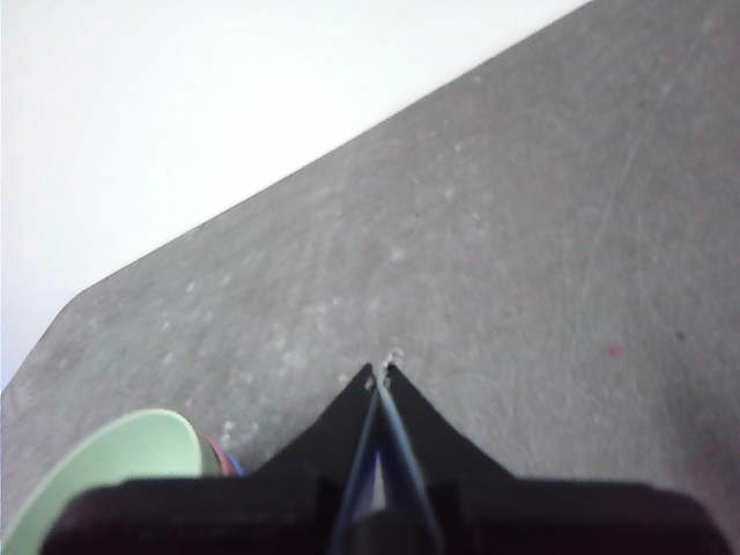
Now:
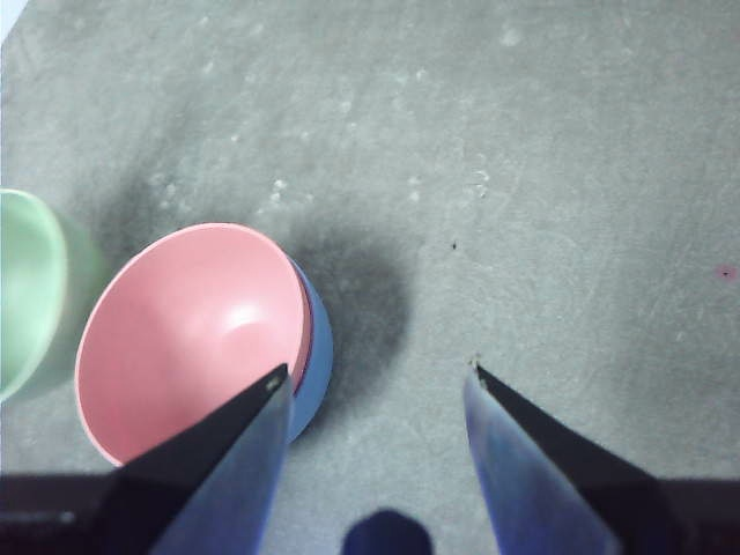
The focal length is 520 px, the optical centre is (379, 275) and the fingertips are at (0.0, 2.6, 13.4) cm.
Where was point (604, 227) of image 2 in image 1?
[502, 354]
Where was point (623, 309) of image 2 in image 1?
[541, 414]
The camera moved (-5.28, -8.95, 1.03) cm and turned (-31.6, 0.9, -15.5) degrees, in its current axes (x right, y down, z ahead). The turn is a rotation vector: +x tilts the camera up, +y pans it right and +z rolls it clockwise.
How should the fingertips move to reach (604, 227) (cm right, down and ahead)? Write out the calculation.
In image 1: (502, 354)
Lens distortion: small
Without the rotation = (502, 354) rotated by (31.6, -0.9, 15.5) degrees = (514, 91)
Shift in y = 91 − 227 = -136 px
Pixels from centre = 91 − 275 = -184 px
Depth = (focal length × move down − pixels from centre × move ahead) ÷ shift = (520 × (-8.95) − (-184) × 1.03) ÷ (-136) = (-4654 − (-189.52)) ÷ (-136) = -4464.48 ÷ (-136) = 32.8 cm
Right of the camera = (x − centre x) × depth ÷ focal length = (604 − 379) × 32.8 ÷ 520 = 14.2 cm
Down from the camera = (y − centre y) × depth ÷ focal length = (227 − 275) × 32.8 ÷ 520 = -3.0 cm
Offset = (right, down, depth) − fingertips = (14.2, -3.0, 32.8) − (0.0, 2.6, 13.4) = (14.2, -5.6, 19.4) cm
Between the fingers? no
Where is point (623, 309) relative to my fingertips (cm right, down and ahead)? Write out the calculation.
In image 1: (541, 414)
Lens distortion: small
Without the rotation = (541, 414) rotated by (31.6, -0.9, 15.5) degrees = (527, 161)
Shift in y = 161 − 309 = -148 px
Pixels from centre = 161 − 275 = -114 px
Depth = (focal length × move down − pixels from centre × move ahead) ÷ shift = (520 × (-8.95) − (-114) × 1.03) ÷ (-148) = (-4654 − (-117.42)) ÷ (-148) = -4536.58 ÷ (-148) = 30.7 cm
Right of the camera = (x − centre x) × depth ÷ focal length = (623 − 379) × 30.7 ÷ 520 = 14.4 cm
Down from the camera = (y − centre y) × depth ÷ focal length = (309 − 275) × 30.7 ÷ 520 = 2.0 cm
Offset = (right, down, depth) − fingertips = (14.4, 2.0, 30.7) − (0.0, 2.6, 13.4) = (14.4, -0.6, 17.3) cm
Between the fingers? no
